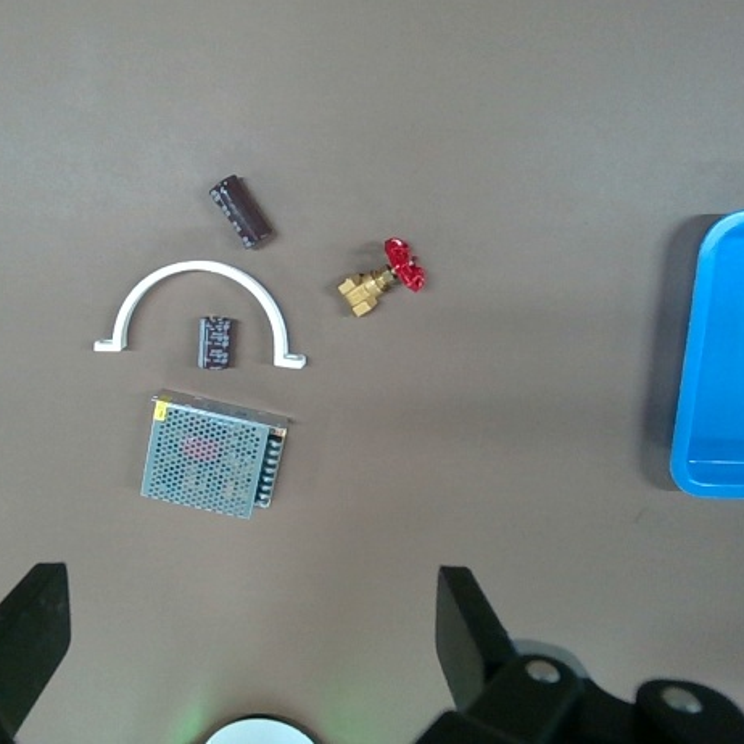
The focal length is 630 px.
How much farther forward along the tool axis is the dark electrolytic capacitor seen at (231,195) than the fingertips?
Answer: roughly 0.405 meters
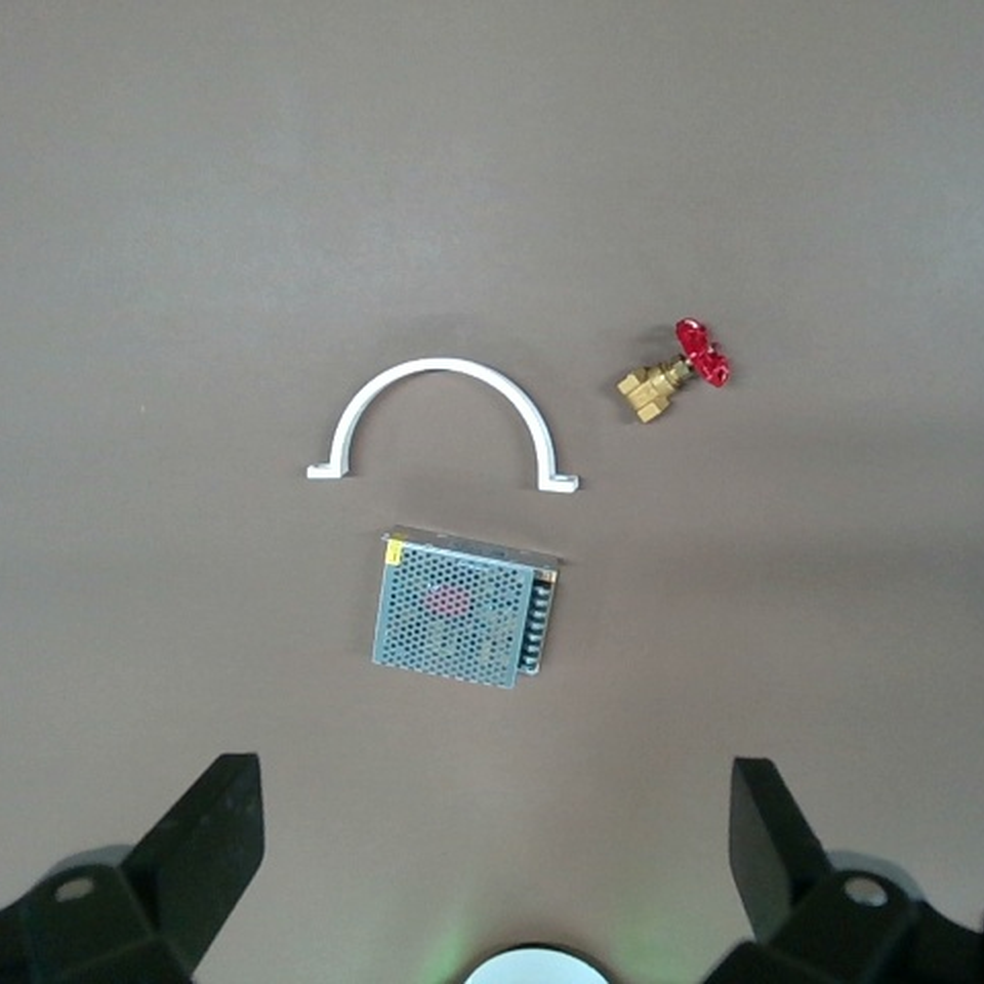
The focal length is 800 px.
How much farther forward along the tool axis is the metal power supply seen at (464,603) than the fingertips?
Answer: roughly 0.418 meters
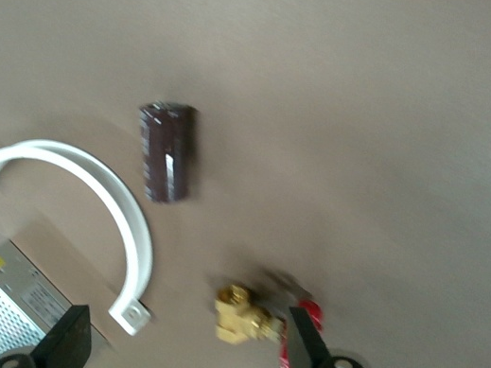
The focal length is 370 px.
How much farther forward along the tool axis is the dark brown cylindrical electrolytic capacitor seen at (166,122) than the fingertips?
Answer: roughly 0.070 meters
